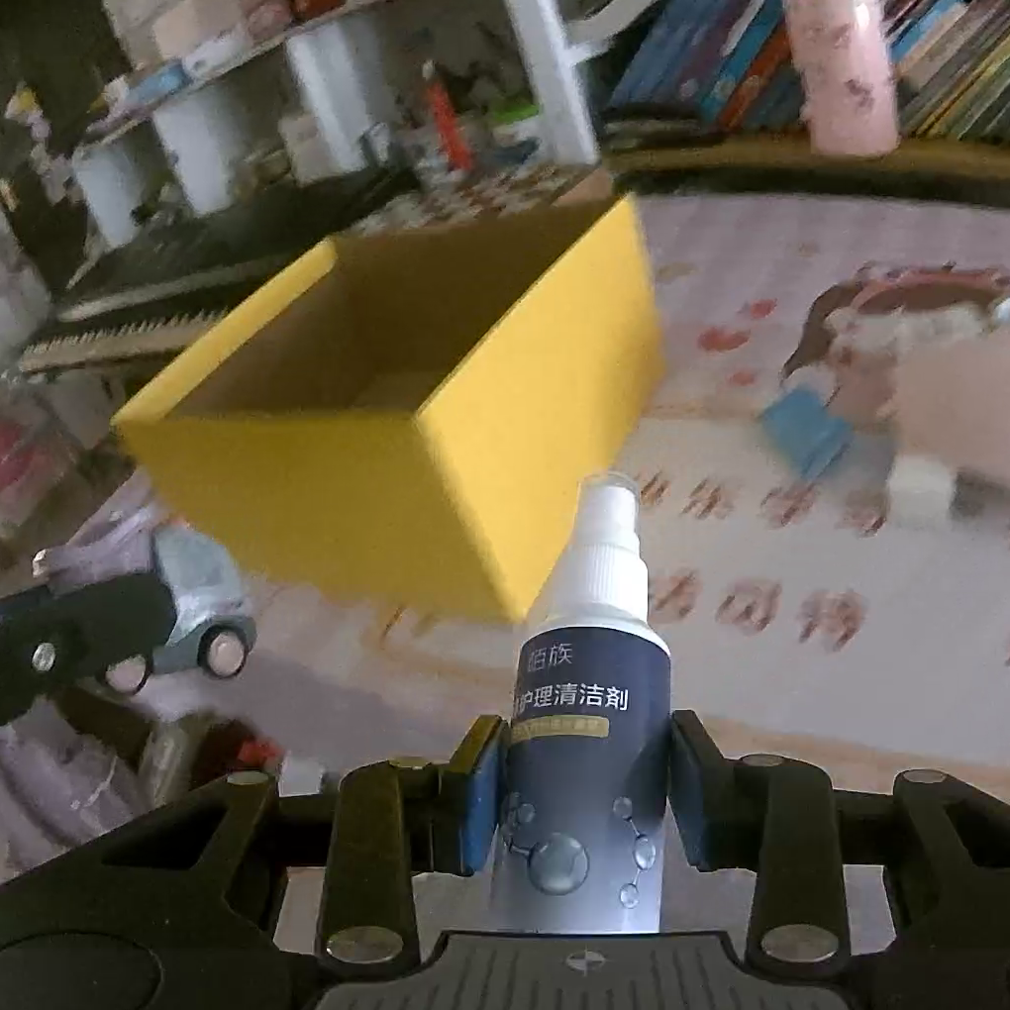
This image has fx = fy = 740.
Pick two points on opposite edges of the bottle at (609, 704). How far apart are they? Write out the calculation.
Physical size ≈ 2.7 cm
Endpoints: (515, 700), (670, 708)
Size in the image = √((670 − 515)² + (708 − 700)²) = 155 px
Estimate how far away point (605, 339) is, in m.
0.371
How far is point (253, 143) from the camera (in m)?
1.149
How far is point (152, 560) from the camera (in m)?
0.167
